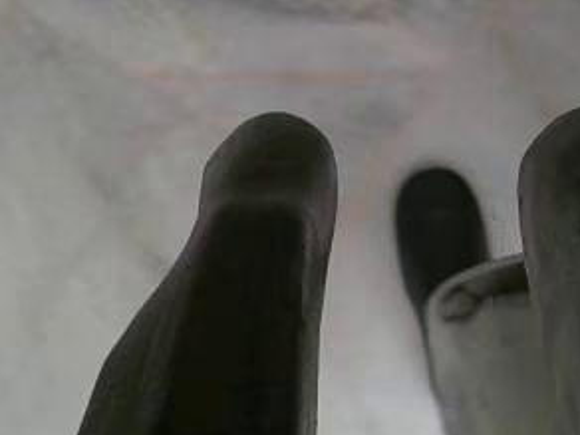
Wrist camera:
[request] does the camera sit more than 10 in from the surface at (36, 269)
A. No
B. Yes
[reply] B
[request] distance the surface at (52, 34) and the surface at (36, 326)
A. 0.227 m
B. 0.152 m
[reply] A
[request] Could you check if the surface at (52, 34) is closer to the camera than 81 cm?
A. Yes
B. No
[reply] A
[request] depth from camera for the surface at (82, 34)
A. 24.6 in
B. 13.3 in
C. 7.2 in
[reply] A
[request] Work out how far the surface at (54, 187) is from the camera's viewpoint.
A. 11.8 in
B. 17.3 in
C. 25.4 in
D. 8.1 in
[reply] C
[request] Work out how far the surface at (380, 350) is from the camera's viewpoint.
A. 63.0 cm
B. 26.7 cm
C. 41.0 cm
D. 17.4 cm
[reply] A
